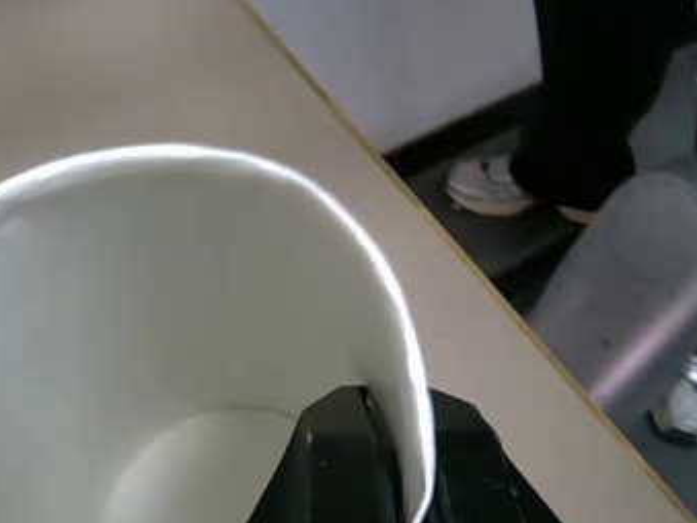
The spot at [229, 441] — depth?
(a) 217 mm
(b) 128 mm
Answer: (b) 128 mm
Let me know how far beyond the spot at [161, 505] the spot at [500, 219] sits along the viewing direction.
(a) 1045 mm
(b) 612 mm
Answer: (a) 1045 mm
What is the depth value of the spot at [410, 414]?
(a) 73 mm
(b) 153 mm
Answer: (a) 73 mm
Please verify whether the lens is less than 50 mm from the spot at [301, 198].
(a) No
(b) Yes
Answer: (a) No
